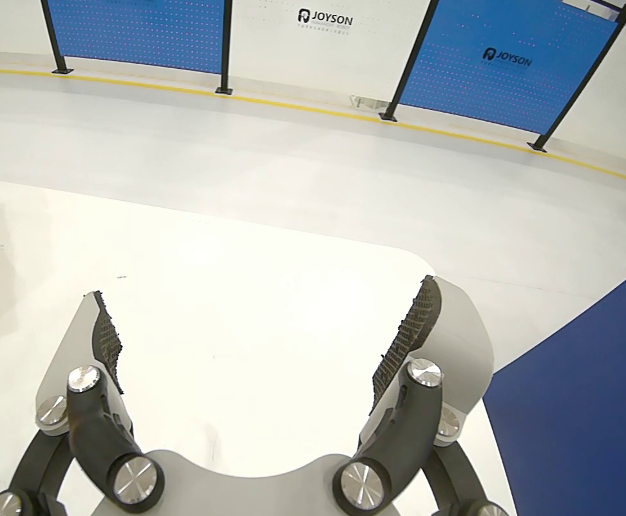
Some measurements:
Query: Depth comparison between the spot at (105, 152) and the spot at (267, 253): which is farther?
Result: spot at (105, 152)
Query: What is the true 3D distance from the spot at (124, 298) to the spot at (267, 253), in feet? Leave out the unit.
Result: 0.6
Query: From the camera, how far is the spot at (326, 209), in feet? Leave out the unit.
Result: 5.3
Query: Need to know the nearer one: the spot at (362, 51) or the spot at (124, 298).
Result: spot at (124, 298)
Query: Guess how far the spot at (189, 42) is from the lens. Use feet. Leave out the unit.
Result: 7.5
